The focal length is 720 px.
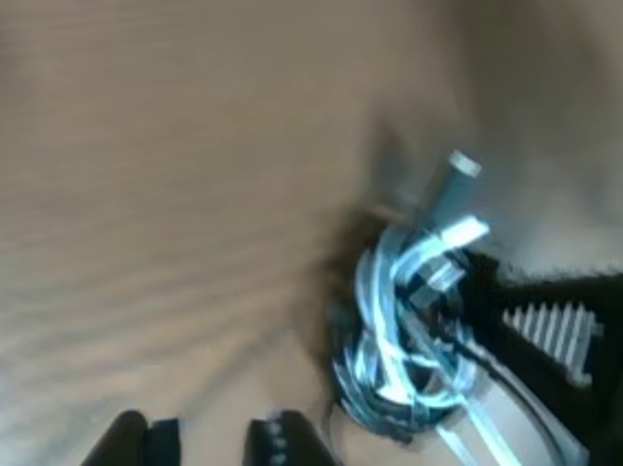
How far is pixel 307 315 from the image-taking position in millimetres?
273

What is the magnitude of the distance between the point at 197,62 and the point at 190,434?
12.2cm

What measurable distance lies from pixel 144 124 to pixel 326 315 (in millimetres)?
109

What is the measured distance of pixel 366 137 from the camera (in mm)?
291

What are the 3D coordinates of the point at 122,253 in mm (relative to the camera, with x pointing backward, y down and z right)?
(-211, 6, -57)

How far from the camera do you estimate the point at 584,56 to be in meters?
0.426

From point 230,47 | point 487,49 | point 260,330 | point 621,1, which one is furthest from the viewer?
point 621,1

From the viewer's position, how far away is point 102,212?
8.06 inches

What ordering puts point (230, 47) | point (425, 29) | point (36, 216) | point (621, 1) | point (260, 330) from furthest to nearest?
point (621, 1) > point (425, 29) > point (260, 330) > point (230, 47) > point (36, 216)

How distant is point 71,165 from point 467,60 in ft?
0.687

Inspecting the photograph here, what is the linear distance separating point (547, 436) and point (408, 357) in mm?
178

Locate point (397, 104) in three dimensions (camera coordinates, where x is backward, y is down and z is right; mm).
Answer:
(-303, -54, 34)

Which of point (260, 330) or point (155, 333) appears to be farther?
point (260, 330)

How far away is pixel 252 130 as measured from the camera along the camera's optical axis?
0.245 metres

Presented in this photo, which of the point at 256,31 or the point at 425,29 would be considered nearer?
the point at 256,31

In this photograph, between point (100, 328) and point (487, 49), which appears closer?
point (100, 328)

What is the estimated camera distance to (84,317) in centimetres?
20.3

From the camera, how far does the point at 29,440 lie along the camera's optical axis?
0.635 ft

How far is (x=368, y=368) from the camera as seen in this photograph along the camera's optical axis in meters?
0.279

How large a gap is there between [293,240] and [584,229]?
24.1 cm

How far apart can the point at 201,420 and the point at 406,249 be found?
0.104m

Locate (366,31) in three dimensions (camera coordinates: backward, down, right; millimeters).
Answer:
(-286, -80, 21)

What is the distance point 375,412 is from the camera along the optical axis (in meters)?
0.292
